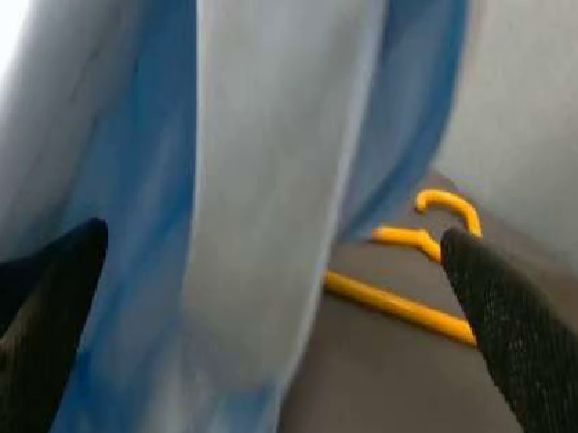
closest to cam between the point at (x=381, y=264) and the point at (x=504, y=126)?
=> the point at (x=381, y=264)
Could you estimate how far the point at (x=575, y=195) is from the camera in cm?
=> approx. 46.8 cm
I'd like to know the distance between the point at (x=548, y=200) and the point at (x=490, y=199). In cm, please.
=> approx. 6.7 cm
